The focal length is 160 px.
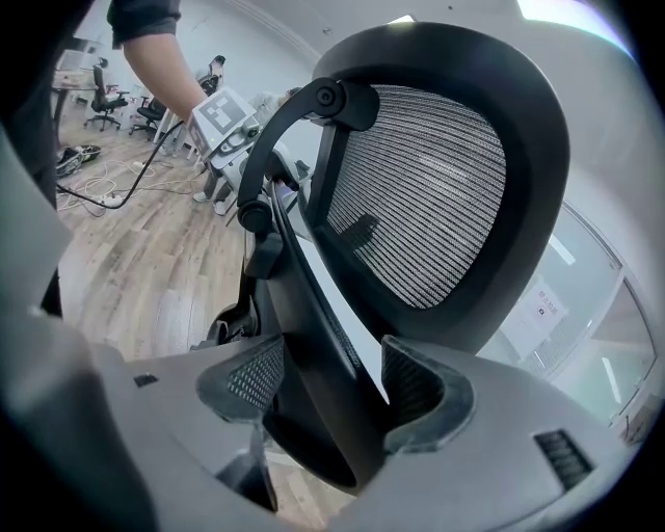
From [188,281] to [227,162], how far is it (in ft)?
3.47

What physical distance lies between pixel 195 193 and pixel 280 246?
2.04 metres

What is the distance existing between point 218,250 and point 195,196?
2.614 feet

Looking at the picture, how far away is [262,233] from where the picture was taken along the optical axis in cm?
12.9

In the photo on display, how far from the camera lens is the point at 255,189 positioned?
12.5cm

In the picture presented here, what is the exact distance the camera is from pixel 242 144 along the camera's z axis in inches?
7.27

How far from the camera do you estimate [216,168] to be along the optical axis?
185 mm

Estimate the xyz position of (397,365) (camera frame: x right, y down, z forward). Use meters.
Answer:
(0.038, 0.061, 0.081)

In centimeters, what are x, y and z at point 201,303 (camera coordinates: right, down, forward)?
(-83.5, 25.7, 80.3)

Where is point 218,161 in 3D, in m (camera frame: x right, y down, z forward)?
(-0.172, -0.153, 0.180)

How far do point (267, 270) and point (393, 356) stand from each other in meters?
0.12

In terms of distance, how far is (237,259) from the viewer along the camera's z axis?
126.2 cm

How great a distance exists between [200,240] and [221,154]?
131.9cm

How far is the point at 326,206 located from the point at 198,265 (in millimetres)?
1263

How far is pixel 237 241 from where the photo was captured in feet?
4.58

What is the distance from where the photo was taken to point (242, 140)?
181mm

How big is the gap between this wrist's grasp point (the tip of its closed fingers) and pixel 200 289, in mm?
1161

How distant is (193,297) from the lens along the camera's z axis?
31.04 inches

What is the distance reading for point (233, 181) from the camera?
0.20 metres
